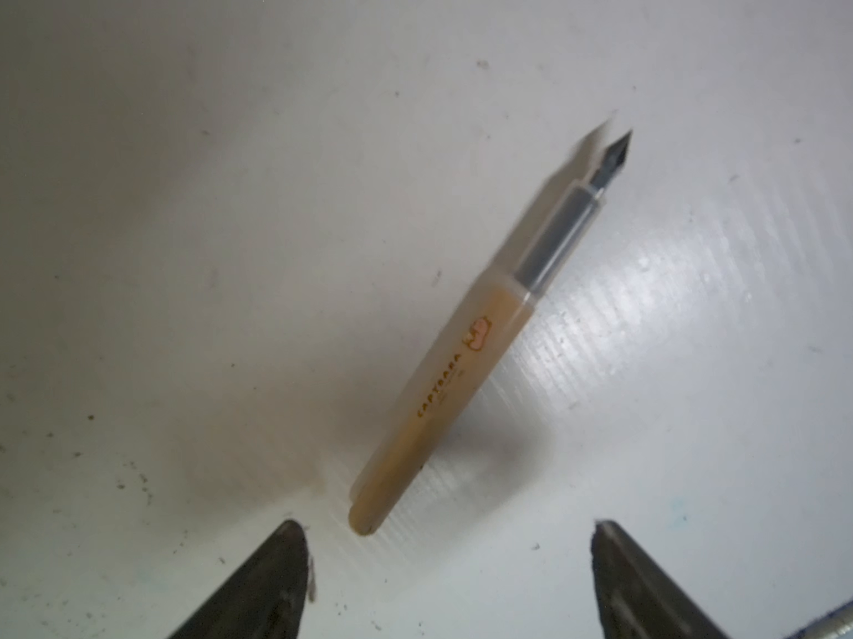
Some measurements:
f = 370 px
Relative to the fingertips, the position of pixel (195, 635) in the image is lower.
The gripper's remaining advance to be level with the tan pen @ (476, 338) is 2.3 centimeters.
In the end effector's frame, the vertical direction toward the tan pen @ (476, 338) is up.
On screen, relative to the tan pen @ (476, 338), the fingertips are lower.
